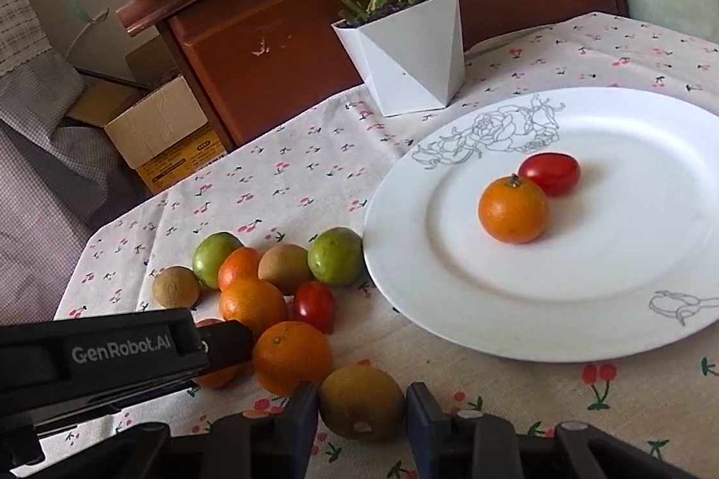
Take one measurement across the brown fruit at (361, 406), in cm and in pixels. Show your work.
Real span ≈ 2.2 cm
Edges: (361, 362), (361, 439)
Apparent span = 439 - 362 = 77 px
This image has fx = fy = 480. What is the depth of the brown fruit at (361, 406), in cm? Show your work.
Distance = focal length * real span / apparent span = 480 * 2.2 / 77 = 13.7 cm
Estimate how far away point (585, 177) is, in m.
0.217
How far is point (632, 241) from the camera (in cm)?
17.7
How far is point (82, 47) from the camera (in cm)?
66.2
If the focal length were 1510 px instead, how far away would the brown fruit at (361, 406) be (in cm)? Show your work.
Distance = focal length * real span / apparent span = 1510 * 2.2 / 77 = 43.1 cm
